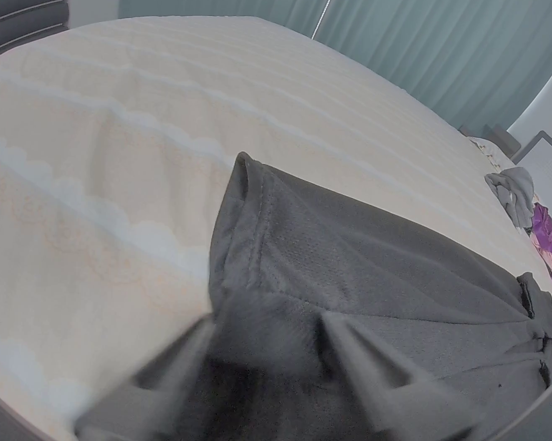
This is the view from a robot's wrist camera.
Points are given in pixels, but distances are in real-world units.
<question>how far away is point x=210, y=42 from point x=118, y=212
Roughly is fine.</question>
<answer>372 mm</answer>
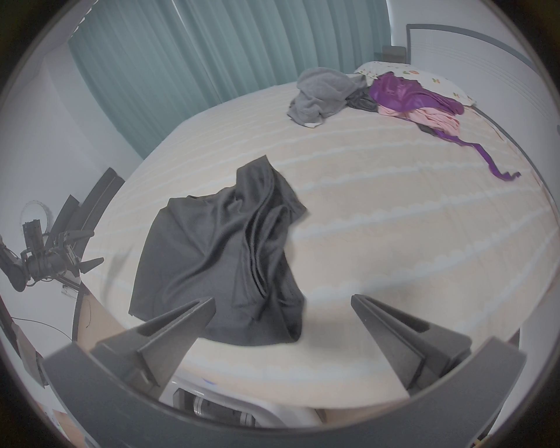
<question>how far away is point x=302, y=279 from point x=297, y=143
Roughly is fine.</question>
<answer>270 mm</answer>
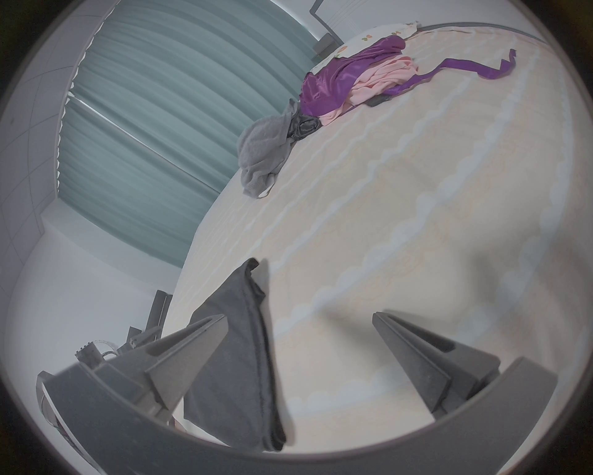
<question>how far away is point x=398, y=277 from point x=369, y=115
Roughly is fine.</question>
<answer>257 mm</answer>
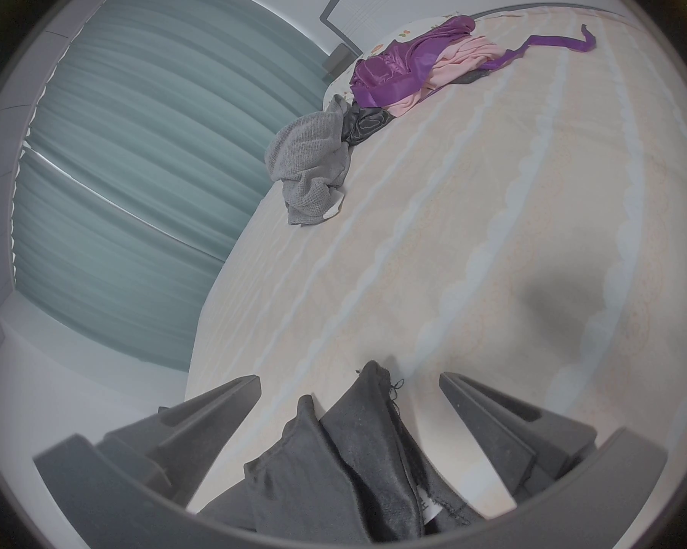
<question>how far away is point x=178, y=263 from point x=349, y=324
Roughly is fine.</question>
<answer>1694 mm</answer>
